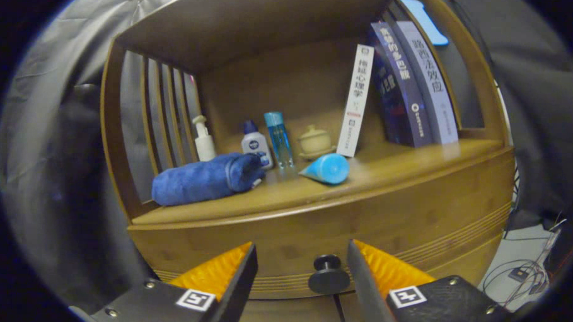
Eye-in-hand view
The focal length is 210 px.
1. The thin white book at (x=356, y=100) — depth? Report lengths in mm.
349 mm.
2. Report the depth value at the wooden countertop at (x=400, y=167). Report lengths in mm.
201 mm.
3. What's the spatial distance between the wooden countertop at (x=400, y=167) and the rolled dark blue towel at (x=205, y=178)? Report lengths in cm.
24.9 cm.
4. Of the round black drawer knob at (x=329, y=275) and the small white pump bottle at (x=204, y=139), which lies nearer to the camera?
The round black drawer knob.
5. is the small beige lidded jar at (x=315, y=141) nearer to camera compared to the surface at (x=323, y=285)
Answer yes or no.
No.
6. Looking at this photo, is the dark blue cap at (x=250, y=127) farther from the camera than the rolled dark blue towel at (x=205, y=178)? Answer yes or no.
Yes.
